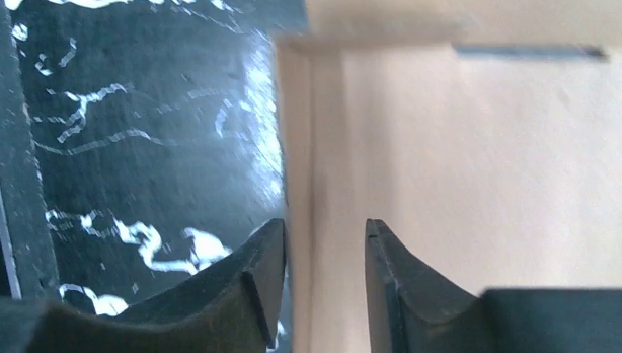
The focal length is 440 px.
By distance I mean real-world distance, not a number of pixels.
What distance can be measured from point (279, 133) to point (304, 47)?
0.04 metres

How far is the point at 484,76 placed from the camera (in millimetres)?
180

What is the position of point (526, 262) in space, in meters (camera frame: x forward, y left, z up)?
(0.192, -0.098, -0.039)

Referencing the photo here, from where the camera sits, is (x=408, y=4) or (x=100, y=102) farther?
(x=100, y=102)

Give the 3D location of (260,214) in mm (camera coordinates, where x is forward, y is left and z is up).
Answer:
(206, 23, -18)

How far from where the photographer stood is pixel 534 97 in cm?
17.8

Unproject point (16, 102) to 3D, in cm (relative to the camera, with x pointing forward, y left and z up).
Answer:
(21.8, 13.9, 3.5)

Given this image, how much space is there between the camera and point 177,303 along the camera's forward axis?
7.9 cm

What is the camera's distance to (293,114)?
194mm

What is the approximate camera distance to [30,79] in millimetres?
210

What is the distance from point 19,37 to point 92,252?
104 mm

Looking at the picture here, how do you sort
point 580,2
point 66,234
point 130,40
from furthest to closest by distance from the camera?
point 66,234 > point 130,40 > point 580,2

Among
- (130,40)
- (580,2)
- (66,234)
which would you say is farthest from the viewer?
(66,234)

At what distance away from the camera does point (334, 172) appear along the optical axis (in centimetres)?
19.7

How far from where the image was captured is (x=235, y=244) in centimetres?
21.1

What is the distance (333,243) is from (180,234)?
73 mm

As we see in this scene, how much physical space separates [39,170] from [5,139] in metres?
0.03

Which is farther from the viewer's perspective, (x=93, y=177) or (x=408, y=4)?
(x=93, y=177)

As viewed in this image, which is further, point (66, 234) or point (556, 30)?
point (66, 234)

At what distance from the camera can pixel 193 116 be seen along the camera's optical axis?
0.662 ft

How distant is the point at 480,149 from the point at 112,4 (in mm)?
172

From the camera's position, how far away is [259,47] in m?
0.19

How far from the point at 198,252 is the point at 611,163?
191mm
